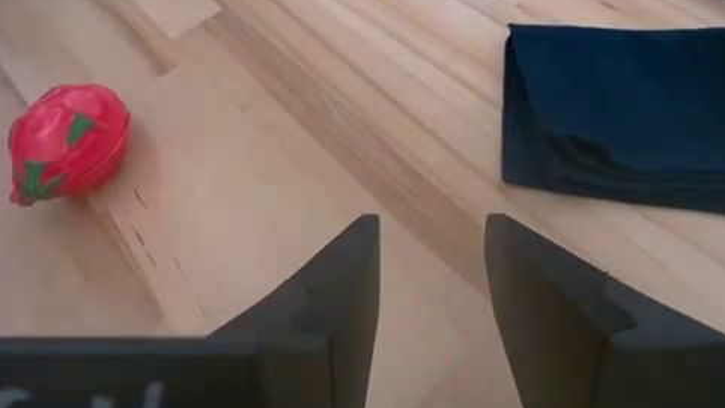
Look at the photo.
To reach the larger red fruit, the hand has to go left.
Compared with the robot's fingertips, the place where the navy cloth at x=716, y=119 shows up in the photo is higher.
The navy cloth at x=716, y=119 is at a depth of 26.0 cm.
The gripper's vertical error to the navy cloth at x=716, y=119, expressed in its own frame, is 2.3 cm down.
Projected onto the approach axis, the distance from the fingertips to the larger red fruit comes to 12.3 cm.
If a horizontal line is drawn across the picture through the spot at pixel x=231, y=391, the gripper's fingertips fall above it.
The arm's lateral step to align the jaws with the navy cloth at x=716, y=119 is 16.3 cm right.
